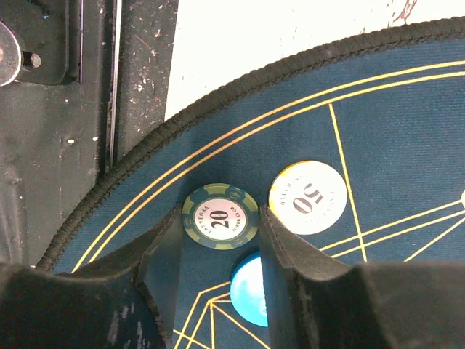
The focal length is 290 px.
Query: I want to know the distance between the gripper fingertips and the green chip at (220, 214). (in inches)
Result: 0.1 inches
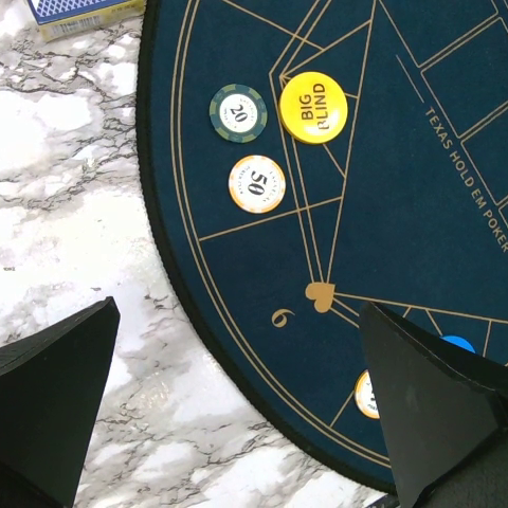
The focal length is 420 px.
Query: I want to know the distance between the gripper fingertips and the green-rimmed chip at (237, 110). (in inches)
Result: 7.1 inches
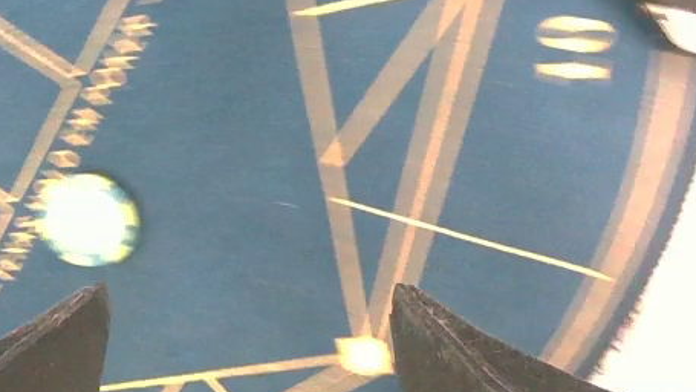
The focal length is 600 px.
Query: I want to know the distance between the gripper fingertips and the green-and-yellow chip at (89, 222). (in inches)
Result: 5.0 inches
